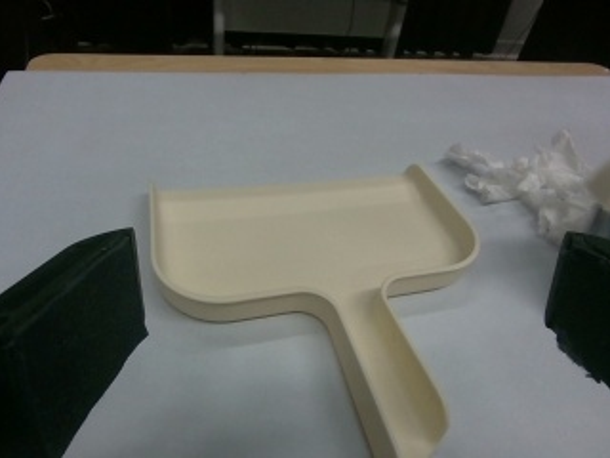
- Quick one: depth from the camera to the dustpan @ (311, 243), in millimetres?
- The camera is 234 millimetres from the dustpan @ (311, 243).
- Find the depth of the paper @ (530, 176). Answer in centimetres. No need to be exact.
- Looks like 32 centimetres.
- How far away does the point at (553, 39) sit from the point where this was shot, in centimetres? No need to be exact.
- 138 centimetres from the camera.
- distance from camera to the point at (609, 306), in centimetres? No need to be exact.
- Approximately 8 centimetres.
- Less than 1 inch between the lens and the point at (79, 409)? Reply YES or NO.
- NO
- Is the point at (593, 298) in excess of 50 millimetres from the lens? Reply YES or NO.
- YES
